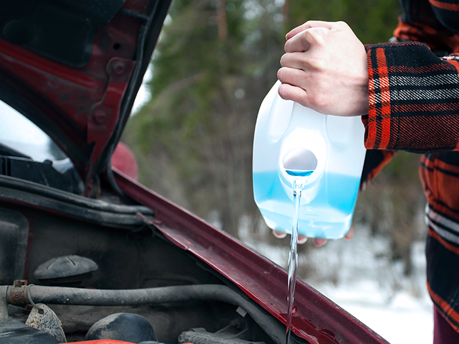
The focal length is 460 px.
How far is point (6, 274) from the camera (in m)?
0.533
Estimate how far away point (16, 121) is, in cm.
62.0
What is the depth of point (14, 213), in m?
0.549
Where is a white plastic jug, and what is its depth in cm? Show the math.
Pixel: (308, 164)
Endpoints: (278, 81), (329, 238)
Apparent size = sqrt((329 - 278)^2 + (238 - 81)^2) = 165 px
Actual size ≈ 19.5 cm
Depth = focal length * actual size / apparent size = 460 * 19.5 / 165 = 54.4 cm
